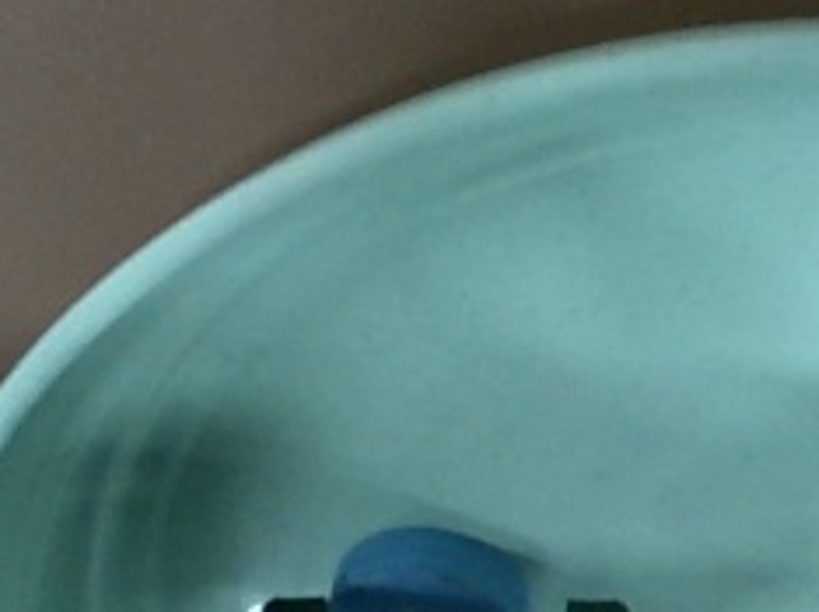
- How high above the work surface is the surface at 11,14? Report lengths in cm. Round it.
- It's 0 cm up.
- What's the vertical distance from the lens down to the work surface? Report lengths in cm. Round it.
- The camera is at 12 cm.
